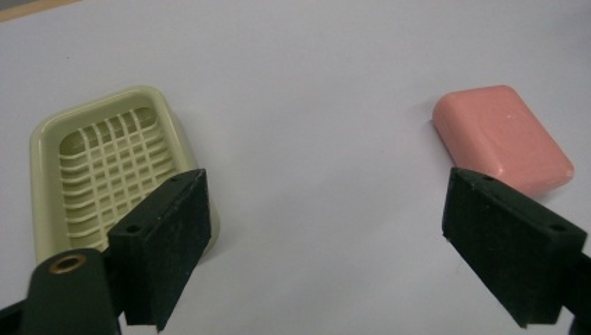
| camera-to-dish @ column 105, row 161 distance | 19.6 cm. |
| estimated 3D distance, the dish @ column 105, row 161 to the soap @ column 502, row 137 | 25.1 cm. |
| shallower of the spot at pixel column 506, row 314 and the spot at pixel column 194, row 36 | The spot at pixel column 506, row 314. |
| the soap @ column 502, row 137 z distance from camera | 18.3 cm. |
